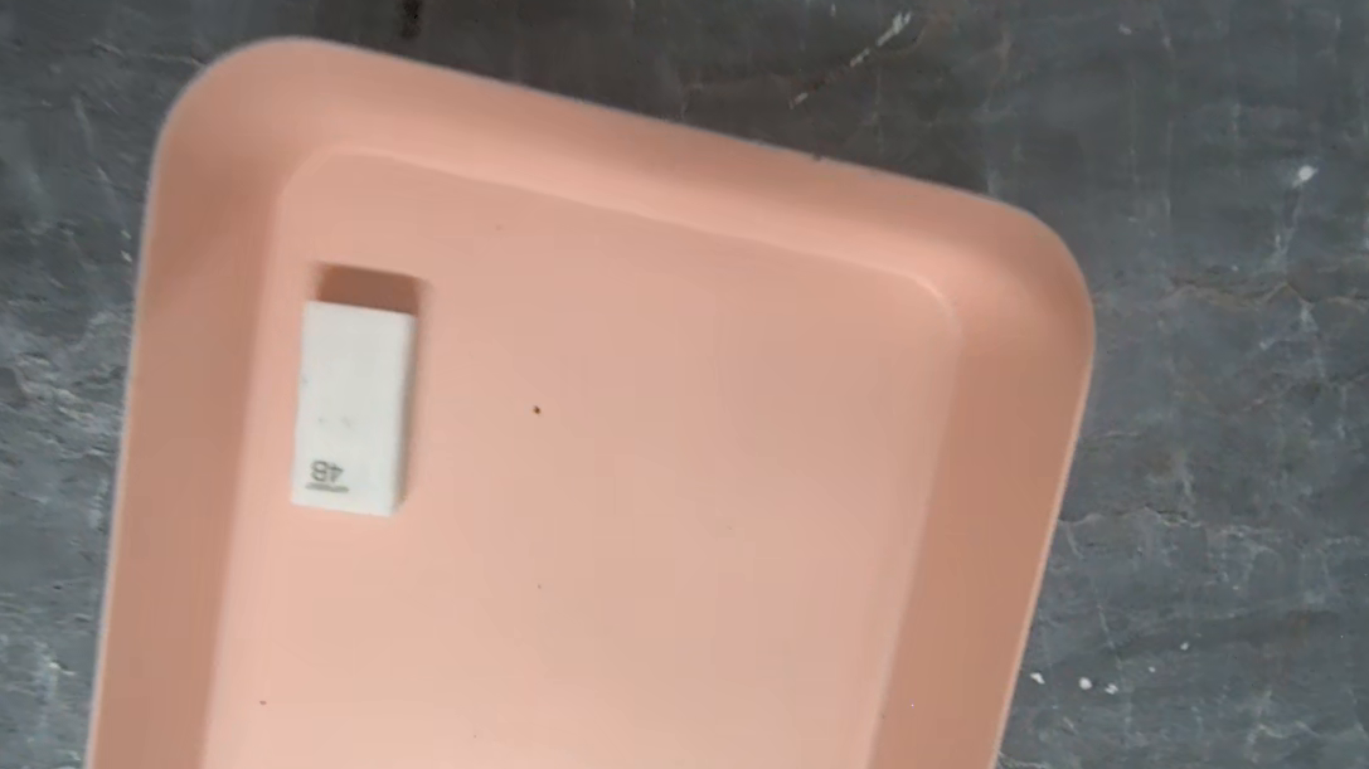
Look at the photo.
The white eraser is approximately 25 millimetres in width.
